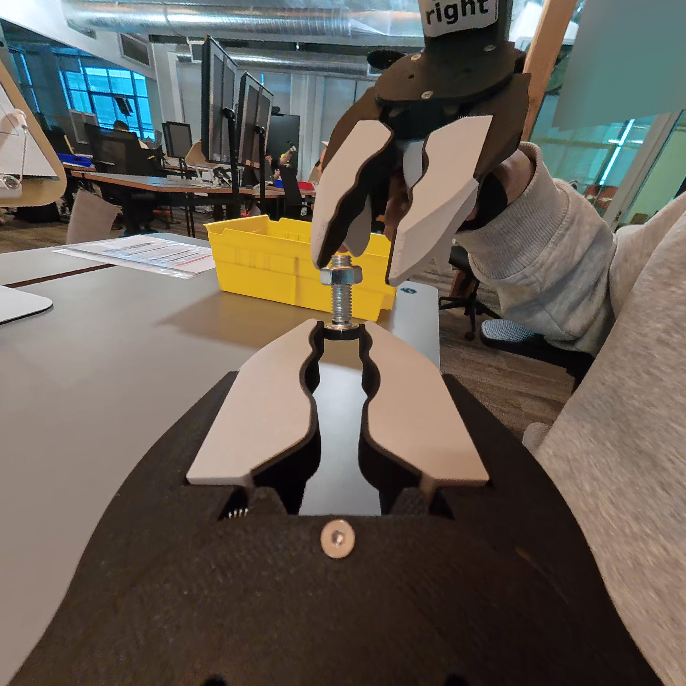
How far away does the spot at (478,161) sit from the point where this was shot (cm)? 12.6 centimeters
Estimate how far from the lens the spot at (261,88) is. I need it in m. 1.275 meters
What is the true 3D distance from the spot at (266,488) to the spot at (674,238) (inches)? 12.3 inches
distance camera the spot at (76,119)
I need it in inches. 124.8 inches
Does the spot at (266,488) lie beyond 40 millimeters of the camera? yes
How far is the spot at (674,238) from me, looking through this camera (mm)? 208 millimeters
